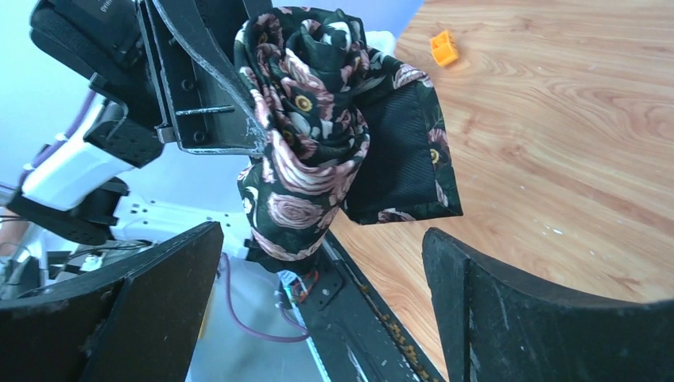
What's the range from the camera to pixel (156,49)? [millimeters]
About 196 millimeters
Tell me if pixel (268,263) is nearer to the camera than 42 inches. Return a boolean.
True
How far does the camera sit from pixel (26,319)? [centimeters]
About 5.6 centimeters
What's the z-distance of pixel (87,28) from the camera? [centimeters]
About 22.5 centimeters
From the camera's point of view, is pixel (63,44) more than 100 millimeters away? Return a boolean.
True
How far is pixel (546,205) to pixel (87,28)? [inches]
About 18.2 inches
